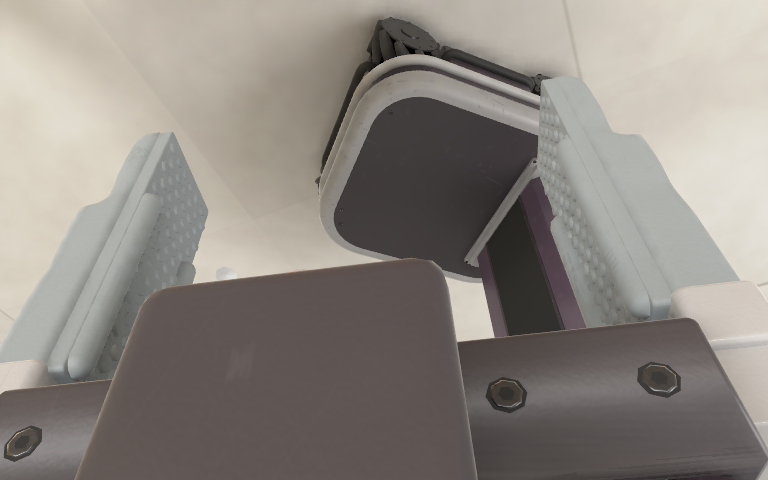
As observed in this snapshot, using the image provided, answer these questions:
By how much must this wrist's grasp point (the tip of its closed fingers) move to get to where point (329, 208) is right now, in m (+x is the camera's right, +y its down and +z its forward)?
(-0.095, -0.034, 0.903)

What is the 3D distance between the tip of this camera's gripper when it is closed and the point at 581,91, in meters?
0.058

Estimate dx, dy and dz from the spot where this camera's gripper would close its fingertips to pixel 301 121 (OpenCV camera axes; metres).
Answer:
(-0.168, -0.226, 1.056)

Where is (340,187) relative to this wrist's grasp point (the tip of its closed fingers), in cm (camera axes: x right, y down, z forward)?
(-7.2, -7.0, 87.0)

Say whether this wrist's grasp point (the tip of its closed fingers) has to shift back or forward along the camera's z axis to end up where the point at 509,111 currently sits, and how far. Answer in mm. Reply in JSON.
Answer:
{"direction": "forward", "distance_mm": 783}

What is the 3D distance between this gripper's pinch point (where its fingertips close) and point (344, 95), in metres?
1.056

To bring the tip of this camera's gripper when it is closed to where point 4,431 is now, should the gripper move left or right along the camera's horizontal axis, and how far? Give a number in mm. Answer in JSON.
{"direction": "left", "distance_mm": 43}

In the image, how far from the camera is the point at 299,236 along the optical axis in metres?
1.431

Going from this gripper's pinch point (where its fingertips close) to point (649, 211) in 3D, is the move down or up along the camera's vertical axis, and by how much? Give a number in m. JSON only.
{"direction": "down", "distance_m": 0.019}

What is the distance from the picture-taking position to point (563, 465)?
0.201 feet

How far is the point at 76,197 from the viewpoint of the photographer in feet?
4.356

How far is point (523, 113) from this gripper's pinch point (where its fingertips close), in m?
0.845

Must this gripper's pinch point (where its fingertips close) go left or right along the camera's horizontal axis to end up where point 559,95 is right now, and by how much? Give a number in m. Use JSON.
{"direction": "right", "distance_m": 0.048}

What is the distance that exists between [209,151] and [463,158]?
58.5 centimetres

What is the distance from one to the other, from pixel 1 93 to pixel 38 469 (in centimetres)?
133.7

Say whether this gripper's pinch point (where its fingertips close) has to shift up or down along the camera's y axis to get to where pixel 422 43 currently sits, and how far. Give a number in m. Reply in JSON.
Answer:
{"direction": "up", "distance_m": 0.324}

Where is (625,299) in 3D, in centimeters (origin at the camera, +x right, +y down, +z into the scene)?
(3.9, 1.0, 9.2)

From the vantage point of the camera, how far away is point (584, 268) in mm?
122

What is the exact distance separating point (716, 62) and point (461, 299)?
2.718 ft

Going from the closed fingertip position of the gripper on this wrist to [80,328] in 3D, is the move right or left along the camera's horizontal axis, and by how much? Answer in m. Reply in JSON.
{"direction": "left", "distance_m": 0.047}
